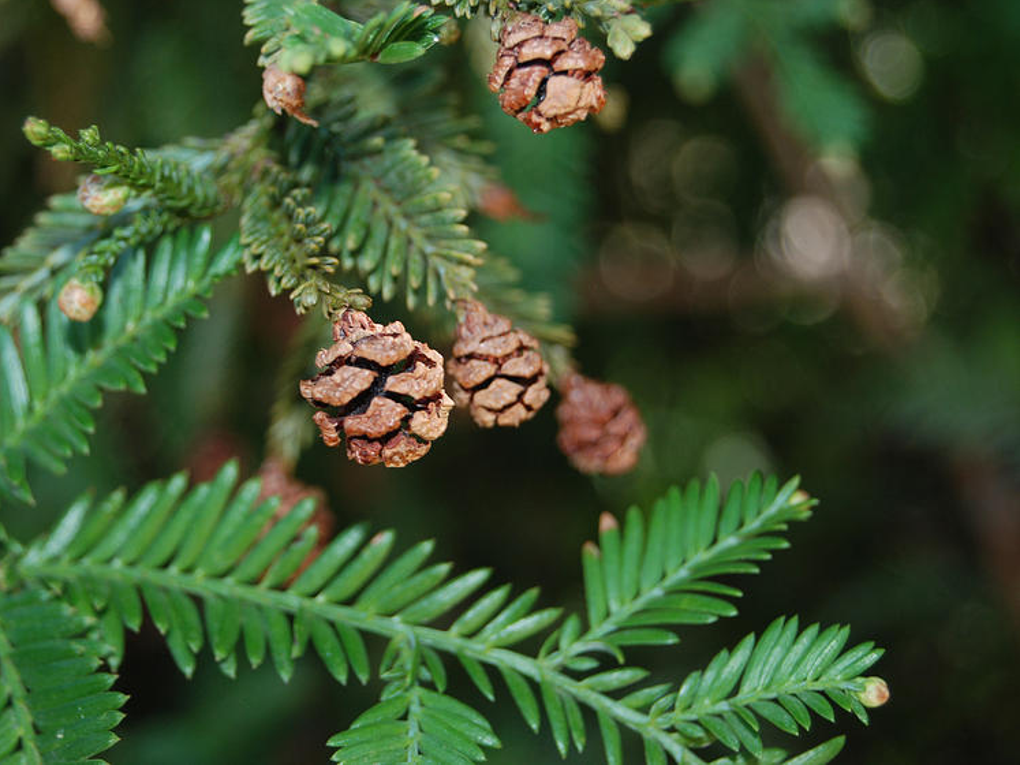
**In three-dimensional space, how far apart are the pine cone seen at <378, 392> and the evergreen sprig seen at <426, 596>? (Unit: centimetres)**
Looks like 5.0 centimetres.

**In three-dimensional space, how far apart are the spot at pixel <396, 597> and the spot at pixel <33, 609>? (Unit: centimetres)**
Looks like 5.1 centimetres.

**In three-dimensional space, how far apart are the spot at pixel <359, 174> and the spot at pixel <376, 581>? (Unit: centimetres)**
Looks like 5.7 centimetres.

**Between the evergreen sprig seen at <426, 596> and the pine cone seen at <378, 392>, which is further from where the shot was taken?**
The evergreen sprig is the farther one.

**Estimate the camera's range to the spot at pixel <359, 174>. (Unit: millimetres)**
Looks like 174 millimetres.

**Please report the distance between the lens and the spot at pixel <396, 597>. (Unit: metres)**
Roughly 0.178 metres.

